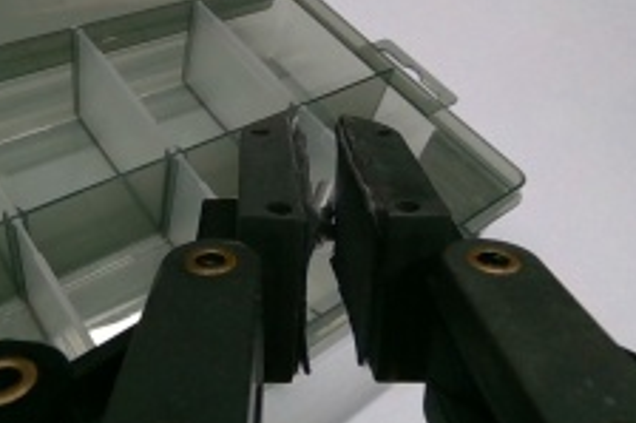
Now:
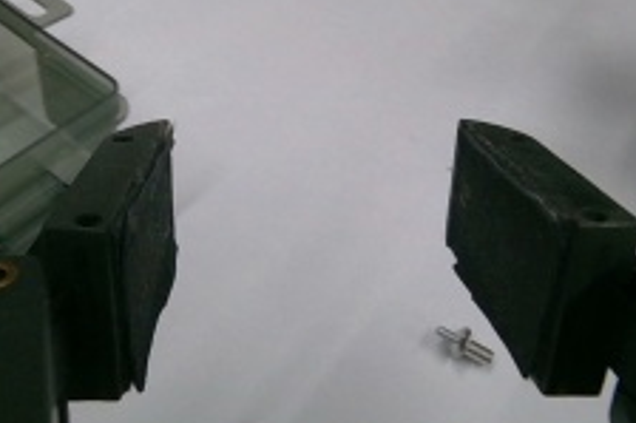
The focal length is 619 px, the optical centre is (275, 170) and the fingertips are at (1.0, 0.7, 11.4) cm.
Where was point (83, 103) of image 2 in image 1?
[486, 192]
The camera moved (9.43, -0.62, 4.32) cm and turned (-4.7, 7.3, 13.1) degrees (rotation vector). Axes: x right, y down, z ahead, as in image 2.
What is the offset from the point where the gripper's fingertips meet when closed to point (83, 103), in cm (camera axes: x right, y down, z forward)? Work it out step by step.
Match in image 1: (486, 192)
Lens distortion: small
Without the rotation = (486, 192) rotated by (4.7, -7.3, -13.1) degrees = (396, 104)
Shift in x = 396 − 83 = 313 px
Pixels from centre = 396 − 275 = 121 px
Depth = (focal length × move right − pixels from centre × move ahead) ÷ shift = (619 × 9.43 − 121 × 4.32) ÷ 313 = (5837.17 − 522.72) ÷ 313 = 5314.45 ÷ 313 = 17.0 cm
Right of the camera = (x − centre x) × depth ÷ focal length = (83 − 275) × 17.0 ÷ 619 = -5.3 cm
Down from the camera = (y − centre y) × depth ÷ focal length = (103 − 170) × 17.0 ÷ 619 = -1.8 cm
From the fingertips = (right, down, depth) − fingertips = (-5.3, -1.8, 17.0) − (1.0, 0.7, 11.4) = (-6.3, -2.5, 5.6) cm
Between the fingers? no
